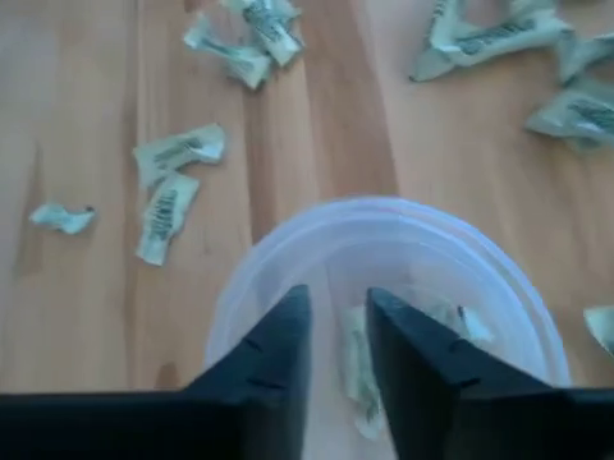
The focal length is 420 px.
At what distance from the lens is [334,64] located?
24.6 centimetres

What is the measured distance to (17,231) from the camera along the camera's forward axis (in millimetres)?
332

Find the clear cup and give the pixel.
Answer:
(381, 249)

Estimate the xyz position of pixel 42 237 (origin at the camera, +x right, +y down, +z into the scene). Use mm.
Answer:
(-204, 5, 318)

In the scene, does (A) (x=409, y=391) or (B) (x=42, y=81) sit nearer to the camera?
(A) (x=409, y=391)

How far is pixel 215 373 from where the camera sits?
0.207ft

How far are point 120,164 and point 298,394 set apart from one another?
27.1 centimetres

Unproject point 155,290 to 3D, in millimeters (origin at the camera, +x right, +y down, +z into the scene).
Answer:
(-97, 39, 264)

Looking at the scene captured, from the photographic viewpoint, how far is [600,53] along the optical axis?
0.183m

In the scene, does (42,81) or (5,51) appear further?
(5,51)

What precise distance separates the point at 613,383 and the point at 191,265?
21.8 centimetres

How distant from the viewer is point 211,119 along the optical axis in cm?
27.5

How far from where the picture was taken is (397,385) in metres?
0.082

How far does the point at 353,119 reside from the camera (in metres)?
0.234

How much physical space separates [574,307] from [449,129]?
0.329 feet

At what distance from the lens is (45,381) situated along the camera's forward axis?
0.285 m

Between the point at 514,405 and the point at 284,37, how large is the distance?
25.4cm
